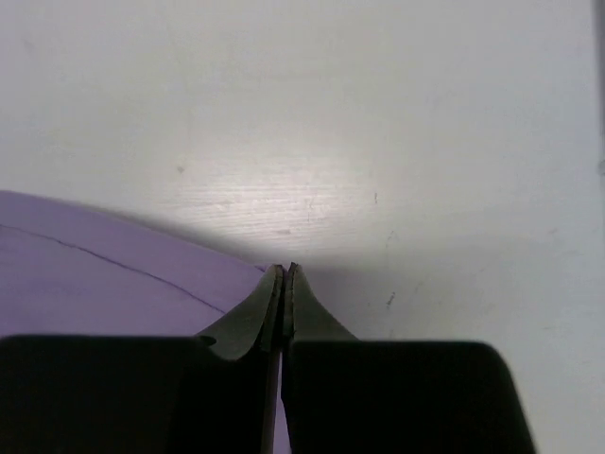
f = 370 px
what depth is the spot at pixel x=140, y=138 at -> 31.3 centimeters
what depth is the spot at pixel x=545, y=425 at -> 28.9 centimeters
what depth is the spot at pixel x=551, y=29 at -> 29.7 centimeters
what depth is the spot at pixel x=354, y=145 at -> 30.3 centimeters
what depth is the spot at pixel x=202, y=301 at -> 29.5 centimeters
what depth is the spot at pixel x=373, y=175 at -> 30.1 centimeters
